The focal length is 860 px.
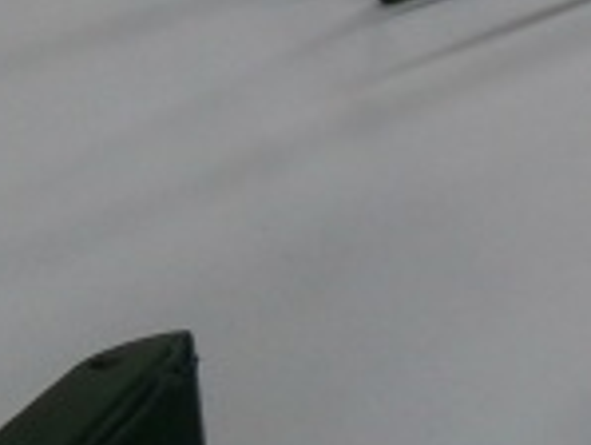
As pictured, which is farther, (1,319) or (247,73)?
(247,73)

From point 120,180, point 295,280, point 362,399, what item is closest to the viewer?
point 362,399

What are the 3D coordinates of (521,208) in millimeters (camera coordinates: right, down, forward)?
(48, -3, 180)

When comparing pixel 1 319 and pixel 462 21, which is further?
pixel 462 21

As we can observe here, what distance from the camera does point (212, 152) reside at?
0.652 ft

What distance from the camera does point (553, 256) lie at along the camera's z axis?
0.171 m

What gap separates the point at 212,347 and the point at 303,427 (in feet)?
0.080

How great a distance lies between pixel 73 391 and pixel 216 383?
0.076 metres

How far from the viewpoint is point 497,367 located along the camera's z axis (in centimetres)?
15.3

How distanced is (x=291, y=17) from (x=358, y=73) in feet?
0.092

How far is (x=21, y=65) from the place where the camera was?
0.224 meters

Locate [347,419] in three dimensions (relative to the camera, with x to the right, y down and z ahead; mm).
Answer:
(9, 34, 149)

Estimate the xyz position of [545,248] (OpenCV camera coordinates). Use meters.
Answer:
(0.052, 0.005, 0.172)

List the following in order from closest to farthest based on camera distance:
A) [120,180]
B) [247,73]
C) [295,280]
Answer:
1. [295,280]
2. [120,180]
3. [247,73]

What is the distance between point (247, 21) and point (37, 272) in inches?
3.52

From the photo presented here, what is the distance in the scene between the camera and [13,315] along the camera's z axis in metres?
0.171

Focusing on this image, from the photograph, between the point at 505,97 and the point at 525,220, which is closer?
the point at 525,220

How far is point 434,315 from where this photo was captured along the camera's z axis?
0.163 meters

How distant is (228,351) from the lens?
161 millimetres

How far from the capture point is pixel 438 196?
18.4 cm

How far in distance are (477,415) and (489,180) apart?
6.0 cm

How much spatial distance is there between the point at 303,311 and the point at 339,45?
84 mm

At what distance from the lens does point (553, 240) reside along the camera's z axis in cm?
17.4
